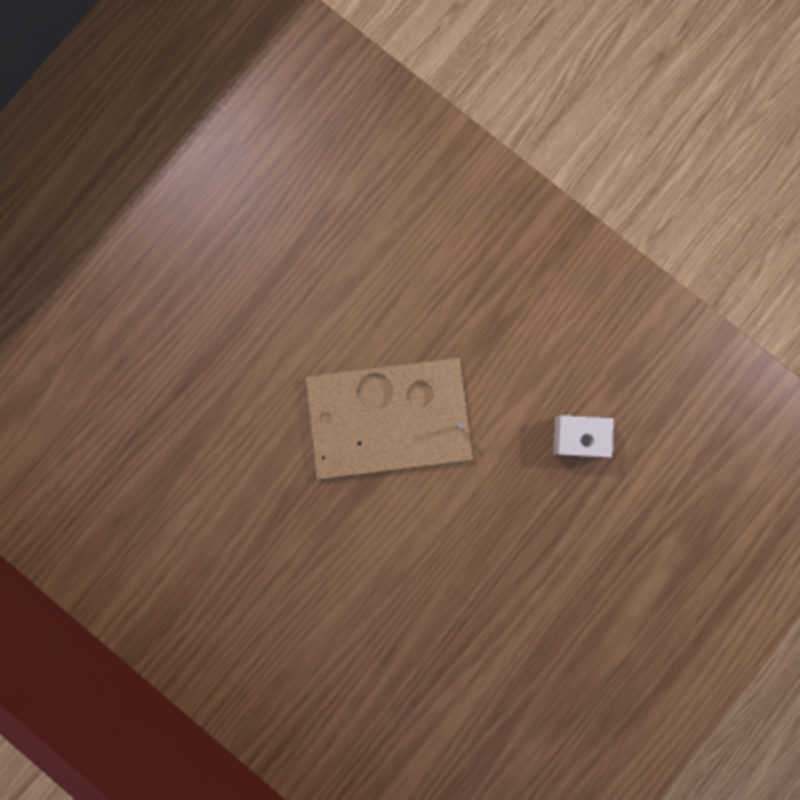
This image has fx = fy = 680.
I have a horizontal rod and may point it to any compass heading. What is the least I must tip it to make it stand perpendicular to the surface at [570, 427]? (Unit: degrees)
90
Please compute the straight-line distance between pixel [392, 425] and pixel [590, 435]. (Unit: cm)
23
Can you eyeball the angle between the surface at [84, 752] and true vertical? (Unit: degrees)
0
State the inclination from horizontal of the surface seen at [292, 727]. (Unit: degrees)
0
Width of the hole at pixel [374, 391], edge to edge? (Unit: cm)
4
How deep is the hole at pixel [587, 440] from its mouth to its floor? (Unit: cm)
2
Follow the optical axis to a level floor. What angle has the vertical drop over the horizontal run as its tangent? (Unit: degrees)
85
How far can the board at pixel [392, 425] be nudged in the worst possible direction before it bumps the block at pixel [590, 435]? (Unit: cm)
10
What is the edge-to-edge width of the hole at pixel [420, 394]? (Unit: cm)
3
